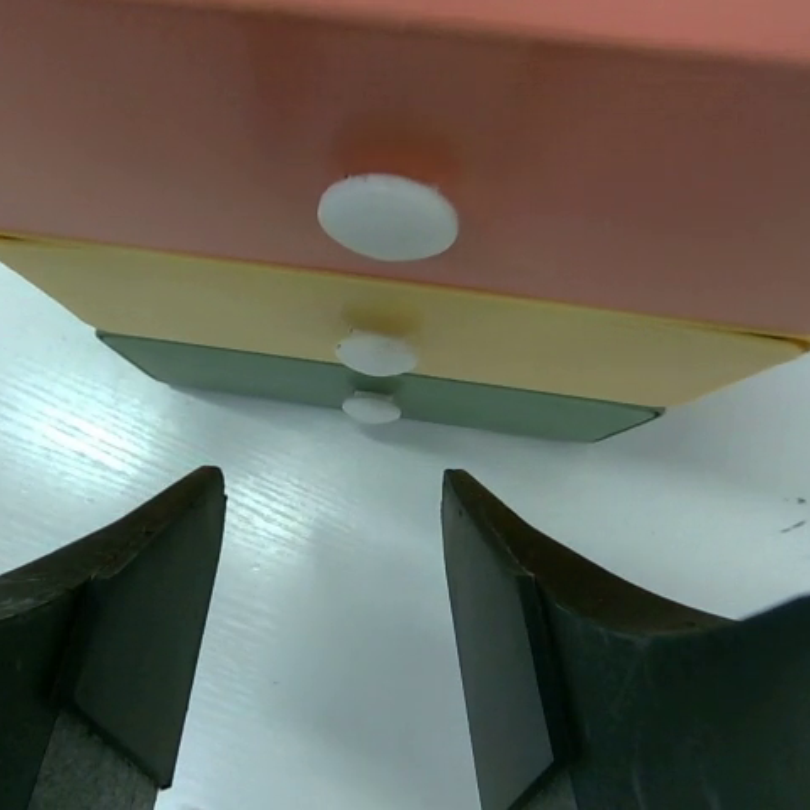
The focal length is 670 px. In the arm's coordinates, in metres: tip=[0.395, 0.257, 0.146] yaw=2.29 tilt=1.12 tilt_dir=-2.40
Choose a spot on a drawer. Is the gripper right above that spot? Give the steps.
Drawer: pixel (488, 338)
Going straight down, the gripper lands at: (356, 524)
Error right in the image ~ 0.038 m
Error up in the image ~ 0.036 m
Image right, in the arm's axes = (cos(yaw), sin(yaw)) = (cos(2.29), sin(2.29)) = (-0.659, 0.752)
Image up, in the arm's axes = (-sin(yaw), cos(yaw)) = (-0.752, -0.659)
Move = error right * image right + error up * image up = 0.038 * (-0.659, 0.752) + 0.036 * (-0.752, -0.659) = (-0.052, 0.005) m
Goal = tip + move = (0.395, 0.257) + (-0.052, 0.005) = (0.343, 0.262) m
Length of the move = sqrt((-0.052)**2 + 0.005**2) = 0.052 m
Lined up (within 0.02 m)? 0.052 >= 0.02, so no
